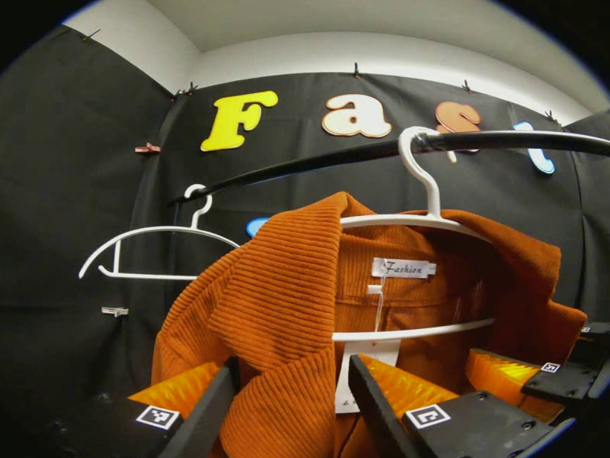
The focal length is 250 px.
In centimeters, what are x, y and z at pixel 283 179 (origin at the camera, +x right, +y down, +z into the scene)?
(-6.5, -17.1, 72.8)

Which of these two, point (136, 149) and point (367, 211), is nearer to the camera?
point (367, 211)

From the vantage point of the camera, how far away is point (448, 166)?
0.653 m

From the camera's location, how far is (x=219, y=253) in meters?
0.724

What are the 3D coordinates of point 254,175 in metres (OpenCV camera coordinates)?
(-0.065, -0.079, 0.306)

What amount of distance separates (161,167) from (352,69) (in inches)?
36.95

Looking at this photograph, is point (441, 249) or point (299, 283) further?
point (441, 249)

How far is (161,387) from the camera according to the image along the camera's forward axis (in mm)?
75

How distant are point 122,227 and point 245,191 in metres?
0.519

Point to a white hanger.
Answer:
(427, 220)

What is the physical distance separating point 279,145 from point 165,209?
48.5 cm

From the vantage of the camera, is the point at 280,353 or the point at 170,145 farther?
the point at 170,145

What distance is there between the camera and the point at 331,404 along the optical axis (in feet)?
0.319

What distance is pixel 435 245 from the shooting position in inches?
7.26

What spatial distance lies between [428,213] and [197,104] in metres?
1.103

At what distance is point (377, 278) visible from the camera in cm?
17.2

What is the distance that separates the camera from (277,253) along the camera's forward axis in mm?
130

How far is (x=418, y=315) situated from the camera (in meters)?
0.171
